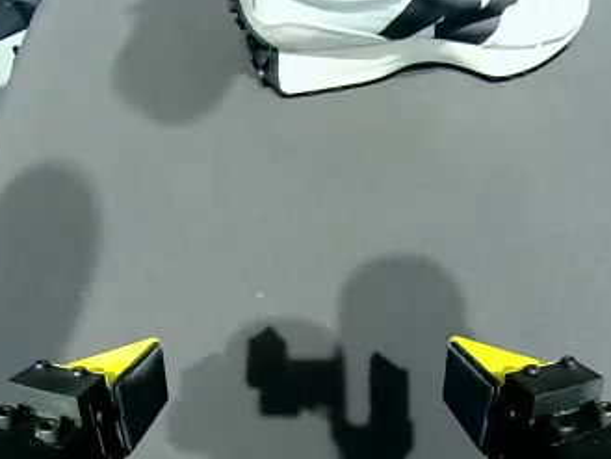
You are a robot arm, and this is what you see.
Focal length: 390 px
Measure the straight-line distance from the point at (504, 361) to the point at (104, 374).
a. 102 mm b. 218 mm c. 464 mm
a
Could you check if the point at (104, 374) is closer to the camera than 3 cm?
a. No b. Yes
a
